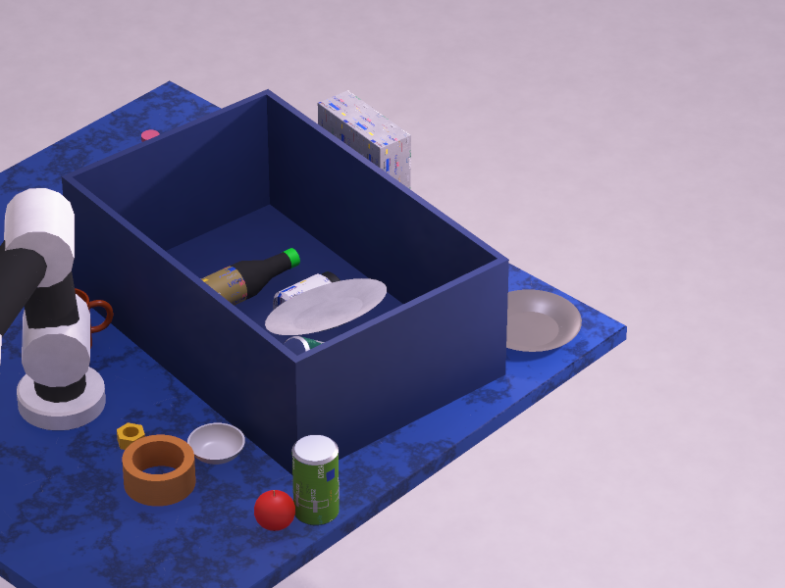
the plate at column 326, row 307 camera depth: 4.50 m
pixel column 250, row 136 camera depth: 4.77 m
the bowl at column 216, row 443 camera depth: 4.38 m
the nut at column 129, row 434 camera depth: 4.39 m
pixel column 146, row 312 camera depth: 4.50 m
pixel column 138, row 217 camera depth: 4.69 m
closest between pixel column 125, row 464 and pixel column 144, row 87: pixel column 125, row 464
